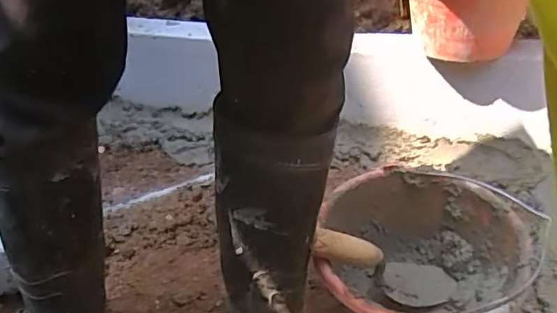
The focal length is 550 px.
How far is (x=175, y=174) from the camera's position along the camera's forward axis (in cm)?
109.5

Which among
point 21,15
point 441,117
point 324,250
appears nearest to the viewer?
point 21,15

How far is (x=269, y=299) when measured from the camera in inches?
23.76

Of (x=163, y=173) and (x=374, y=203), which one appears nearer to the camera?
(x=374, y=203)

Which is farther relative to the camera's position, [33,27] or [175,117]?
[175,117]

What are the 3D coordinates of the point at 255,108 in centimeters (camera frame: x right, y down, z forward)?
(-2.1, -4.3, 49.5)

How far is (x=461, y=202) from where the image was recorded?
0.73 meters

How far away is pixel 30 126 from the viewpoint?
454 millimetres

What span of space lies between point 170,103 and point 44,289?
0.68 metres

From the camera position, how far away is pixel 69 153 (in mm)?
532

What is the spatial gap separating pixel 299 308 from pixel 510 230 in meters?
0.27

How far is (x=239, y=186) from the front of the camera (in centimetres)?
53.8

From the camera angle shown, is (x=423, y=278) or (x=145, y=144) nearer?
(x=423, y=278)

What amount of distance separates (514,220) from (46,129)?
539 mm

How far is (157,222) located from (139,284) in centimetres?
15.0

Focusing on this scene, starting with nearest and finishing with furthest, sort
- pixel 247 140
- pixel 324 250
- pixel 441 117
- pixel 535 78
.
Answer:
pixel 247 140, pixel 324 250, pixel 535 78, pixel 441 117

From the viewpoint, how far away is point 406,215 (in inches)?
30.47

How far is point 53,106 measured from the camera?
450 millimetres

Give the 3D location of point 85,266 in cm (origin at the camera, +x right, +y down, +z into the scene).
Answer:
(-22.6, 12.9, 62.4)

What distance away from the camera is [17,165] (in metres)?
0.49

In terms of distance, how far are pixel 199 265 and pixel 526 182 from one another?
1.967 ft

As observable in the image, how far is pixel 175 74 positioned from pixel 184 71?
2.1cm

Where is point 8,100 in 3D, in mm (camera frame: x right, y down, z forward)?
(-225, -47, 443)
